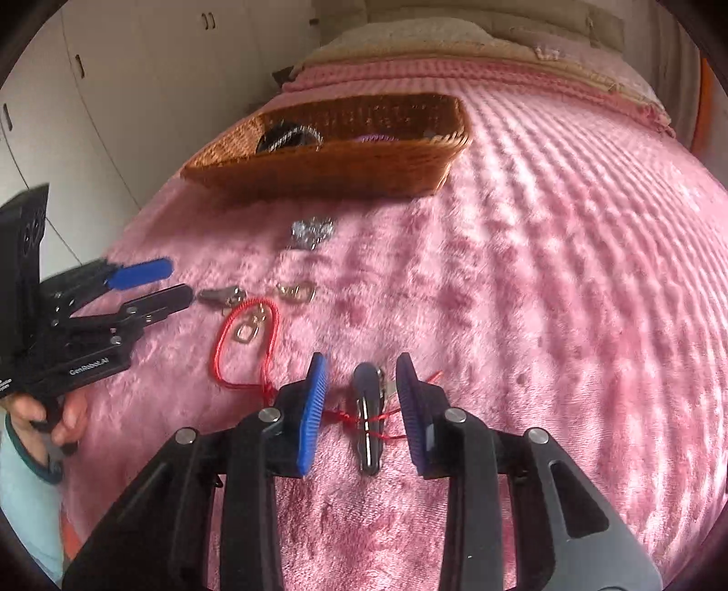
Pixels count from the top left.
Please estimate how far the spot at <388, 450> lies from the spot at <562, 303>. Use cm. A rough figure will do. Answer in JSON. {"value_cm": 13}
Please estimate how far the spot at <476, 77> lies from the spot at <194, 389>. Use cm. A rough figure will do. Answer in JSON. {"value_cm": 96}
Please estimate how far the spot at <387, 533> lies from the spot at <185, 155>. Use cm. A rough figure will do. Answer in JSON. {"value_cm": 147}
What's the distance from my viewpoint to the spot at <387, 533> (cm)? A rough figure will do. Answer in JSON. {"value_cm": 9}
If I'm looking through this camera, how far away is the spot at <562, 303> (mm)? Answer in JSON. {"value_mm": 142}
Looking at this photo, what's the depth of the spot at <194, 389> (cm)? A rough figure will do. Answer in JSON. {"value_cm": 15}
